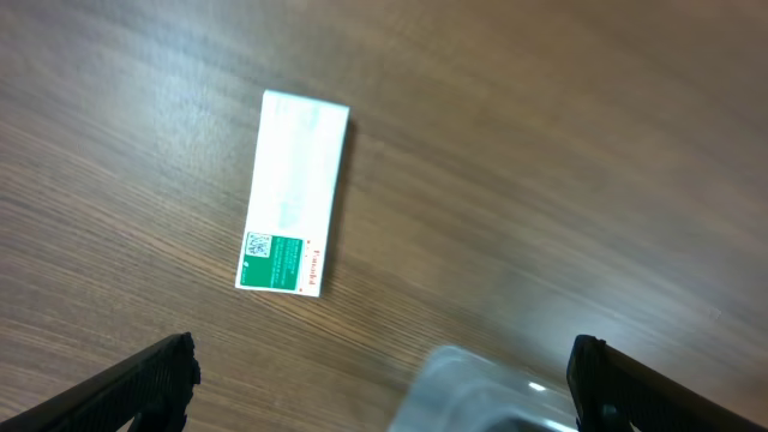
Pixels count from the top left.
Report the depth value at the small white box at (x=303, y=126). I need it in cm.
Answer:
Approximately 23.6 cm.
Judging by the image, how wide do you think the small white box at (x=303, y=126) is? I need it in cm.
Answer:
It measures about 4.8 cm.
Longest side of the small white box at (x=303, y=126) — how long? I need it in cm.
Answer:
Looks like 11.8 cm.
